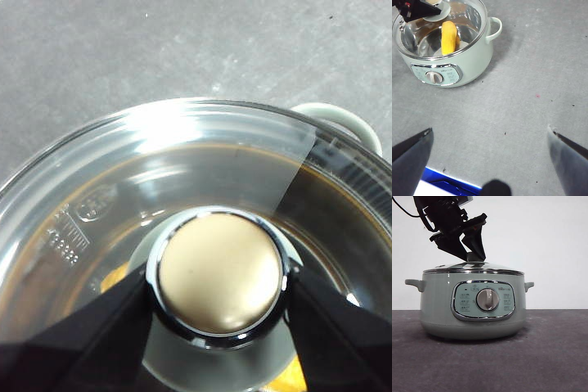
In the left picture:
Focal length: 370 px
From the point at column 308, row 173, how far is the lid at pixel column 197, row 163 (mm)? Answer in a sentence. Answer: Between the point at column 308, row 173 and the lid at pixel column 197, row 163, the distance is 65 mm.
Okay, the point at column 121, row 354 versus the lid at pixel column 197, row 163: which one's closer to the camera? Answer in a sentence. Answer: Checking the point at column 121, row 354 against the lid at pixel column 197, row 163, the one with less depth is the point at column 121, row 354.
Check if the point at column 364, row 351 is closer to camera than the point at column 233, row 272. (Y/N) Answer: Y.
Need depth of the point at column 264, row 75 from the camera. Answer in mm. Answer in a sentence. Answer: Seen from the camera, the point at column 264, row 75 lies at a depth of 410 mm.
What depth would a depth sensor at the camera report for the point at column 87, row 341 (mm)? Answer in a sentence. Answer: The image puts the point at column 87, row 341 at a depth of 83 mm.
